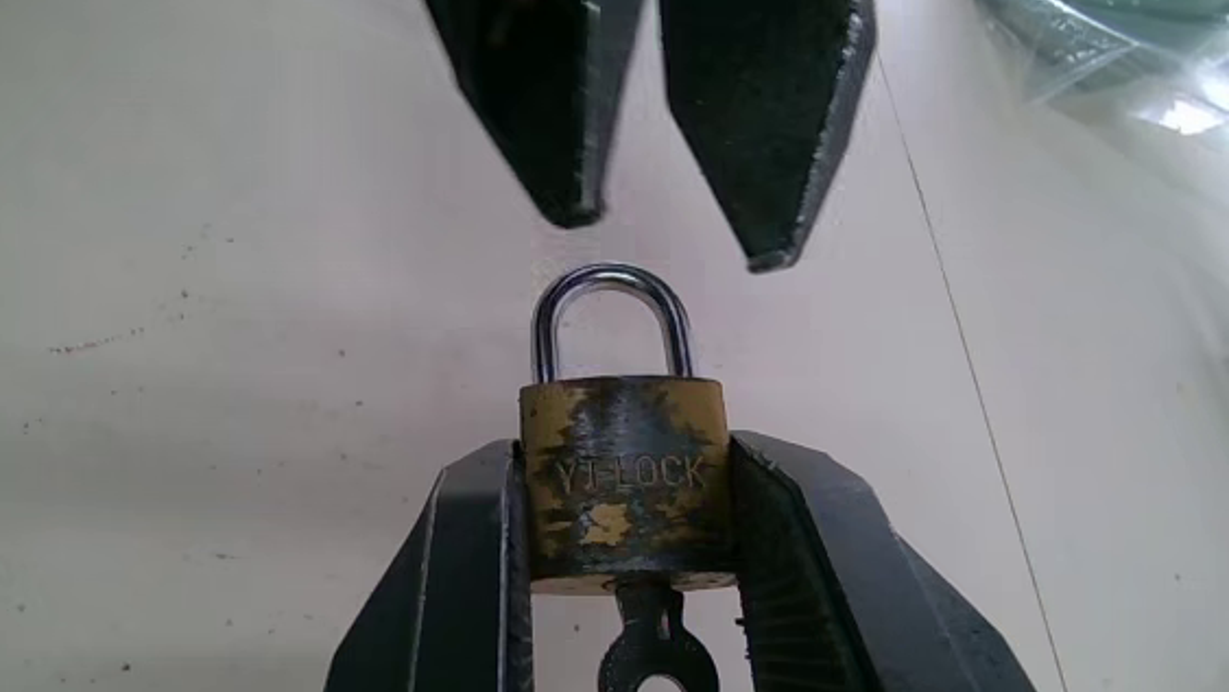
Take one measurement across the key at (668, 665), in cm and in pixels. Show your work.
Real size ≈ 1.2 cm
Edges: (601, 665), (714, 665)
Apparent size = 714 - 601 = 113 px
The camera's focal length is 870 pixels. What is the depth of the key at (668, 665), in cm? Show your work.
Depth = focal length * real size / apparent size = 870 * 1.2 / 113 = 9.2 cm
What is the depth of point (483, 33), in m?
0.08
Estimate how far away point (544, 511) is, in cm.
9.3
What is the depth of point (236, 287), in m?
0.15
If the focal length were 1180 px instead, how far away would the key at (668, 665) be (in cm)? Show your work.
Depth = focal length * real size / apparent size = 1180 * 1.2 / 113 = 12.5 cm
